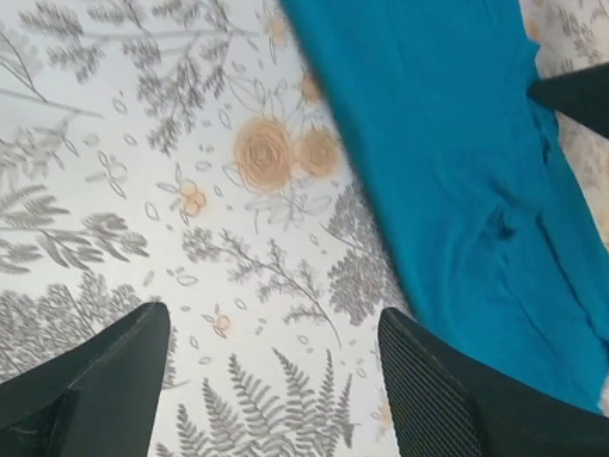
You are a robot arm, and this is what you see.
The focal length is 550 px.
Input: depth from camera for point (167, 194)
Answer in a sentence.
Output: That's 26.1cm.
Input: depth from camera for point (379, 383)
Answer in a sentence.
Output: That's 37.1cm.
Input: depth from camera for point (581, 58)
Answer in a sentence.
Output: That's 56.8cm.
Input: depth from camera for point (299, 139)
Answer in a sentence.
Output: That's 31.7cm.
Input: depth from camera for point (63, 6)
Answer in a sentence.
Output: That's 22.7cm.
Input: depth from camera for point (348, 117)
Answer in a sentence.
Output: That's 32.9cm.
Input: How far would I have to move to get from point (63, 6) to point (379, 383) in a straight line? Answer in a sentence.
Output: It comes to 28.7cm.
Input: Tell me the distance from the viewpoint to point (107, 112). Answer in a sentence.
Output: That's 24.0cm.
